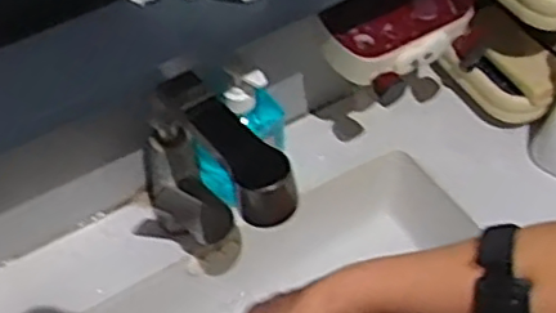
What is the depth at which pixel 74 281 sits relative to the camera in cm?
77.7

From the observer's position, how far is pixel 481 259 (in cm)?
48.4

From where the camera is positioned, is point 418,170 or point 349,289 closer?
point 349,289

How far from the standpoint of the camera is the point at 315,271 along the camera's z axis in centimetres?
93.0

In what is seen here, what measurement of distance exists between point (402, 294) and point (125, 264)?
367 mm

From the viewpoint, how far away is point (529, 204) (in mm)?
858

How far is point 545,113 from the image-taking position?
0.859 m

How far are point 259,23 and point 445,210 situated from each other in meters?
0.398

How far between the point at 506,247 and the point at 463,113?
45.3cm

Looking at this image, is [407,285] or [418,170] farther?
[418,170]

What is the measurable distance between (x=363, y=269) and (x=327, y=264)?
39.6 centimetres

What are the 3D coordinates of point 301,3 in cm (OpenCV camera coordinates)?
(1.8, -11.5, 58.1)

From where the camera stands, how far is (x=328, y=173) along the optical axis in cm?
88.1

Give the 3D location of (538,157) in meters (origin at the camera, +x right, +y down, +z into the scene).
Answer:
(0.293, 0.002, 0.861)

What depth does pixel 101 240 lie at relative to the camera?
803 mm

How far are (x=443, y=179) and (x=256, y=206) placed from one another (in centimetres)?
36.7

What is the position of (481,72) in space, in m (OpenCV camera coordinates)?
(0.231, -0.094, 0.869)

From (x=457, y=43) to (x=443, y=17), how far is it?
0.031 m

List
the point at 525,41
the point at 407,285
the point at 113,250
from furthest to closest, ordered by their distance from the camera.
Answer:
the point at 525,41 → the point at 113,250 → the point at 407,285

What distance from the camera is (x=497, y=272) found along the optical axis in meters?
0.478

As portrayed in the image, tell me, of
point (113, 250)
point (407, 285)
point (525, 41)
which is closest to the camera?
point (407, 285)

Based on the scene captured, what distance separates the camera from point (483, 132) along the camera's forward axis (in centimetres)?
90.5

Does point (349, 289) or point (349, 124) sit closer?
point (349, 289)
